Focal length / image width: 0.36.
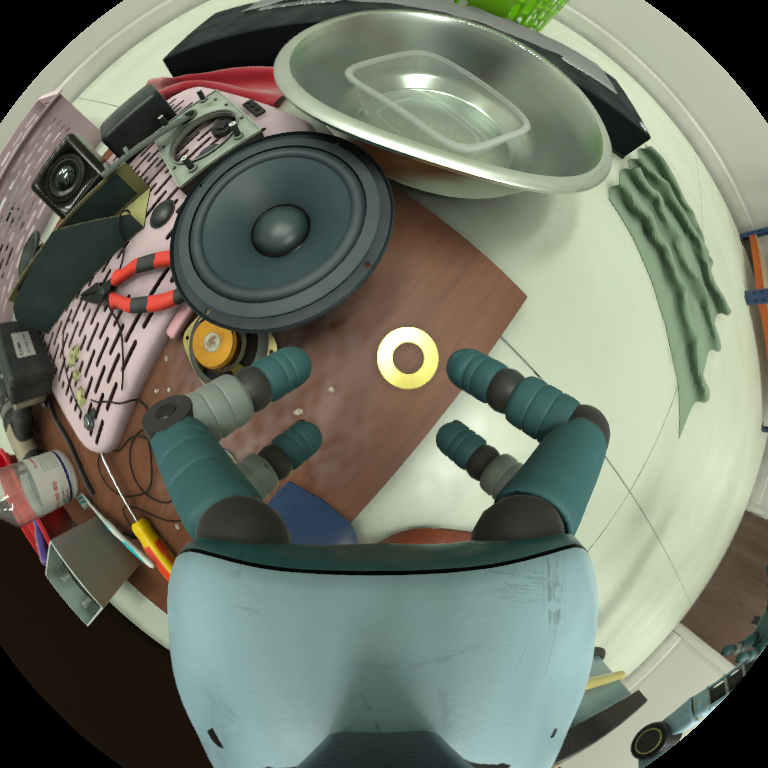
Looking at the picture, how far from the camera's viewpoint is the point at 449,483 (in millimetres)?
251

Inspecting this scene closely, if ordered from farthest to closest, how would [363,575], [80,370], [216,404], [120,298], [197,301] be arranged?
[80,370] → [120,298] → [197,301] → [216,404] → [363,575]

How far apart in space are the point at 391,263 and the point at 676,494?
0.669 metres

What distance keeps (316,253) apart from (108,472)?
12.40 inches

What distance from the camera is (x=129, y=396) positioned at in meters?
0.190

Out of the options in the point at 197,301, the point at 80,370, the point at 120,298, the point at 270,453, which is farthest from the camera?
the point at 80,370

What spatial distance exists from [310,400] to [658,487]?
1.853 feet

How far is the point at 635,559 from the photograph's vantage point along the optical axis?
30.4 cm

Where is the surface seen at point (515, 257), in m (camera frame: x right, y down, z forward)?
(0.133, -0.128, 0.242)

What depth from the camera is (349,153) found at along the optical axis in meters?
0.142

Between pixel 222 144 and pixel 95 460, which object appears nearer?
pixel 222 144

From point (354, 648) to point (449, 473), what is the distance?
24.5cm

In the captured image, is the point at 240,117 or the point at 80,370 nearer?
the point at 240,117

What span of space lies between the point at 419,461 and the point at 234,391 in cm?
19.9

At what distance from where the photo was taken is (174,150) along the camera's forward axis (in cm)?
15.9

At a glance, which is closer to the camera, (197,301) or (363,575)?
(363,575)

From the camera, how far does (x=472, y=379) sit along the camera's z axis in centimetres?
9.3

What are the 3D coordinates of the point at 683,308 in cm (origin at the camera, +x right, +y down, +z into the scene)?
(48.7, -12.3, 25.3)

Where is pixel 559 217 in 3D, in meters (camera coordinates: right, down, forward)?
(0.208, -0.197, 0.244)

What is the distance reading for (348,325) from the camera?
0.710ft

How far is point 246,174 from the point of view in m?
0.141

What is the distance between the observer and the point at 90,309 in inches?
7.37

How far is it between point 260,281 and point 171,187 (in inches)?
7.66
